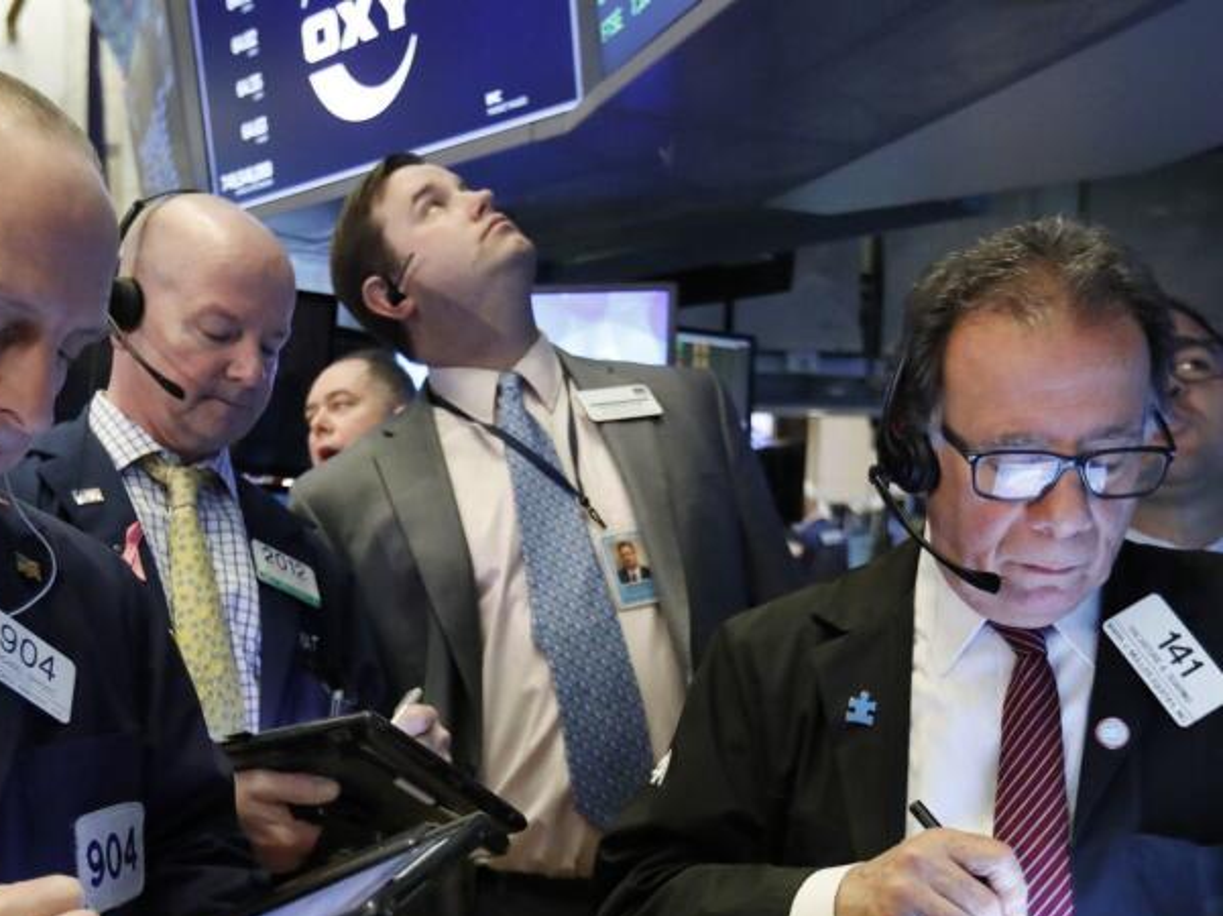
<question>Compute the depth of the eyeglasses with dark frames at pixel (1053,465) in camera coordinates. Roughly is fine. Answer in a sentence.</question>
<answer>The camera is 1.3 m from the eyeglasses with dark frames at pixel (1053,465).</answer>
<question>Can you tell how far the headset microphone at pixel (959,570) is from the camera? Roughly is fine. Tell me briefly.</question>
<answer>Looks like 1.4 m.</answer>
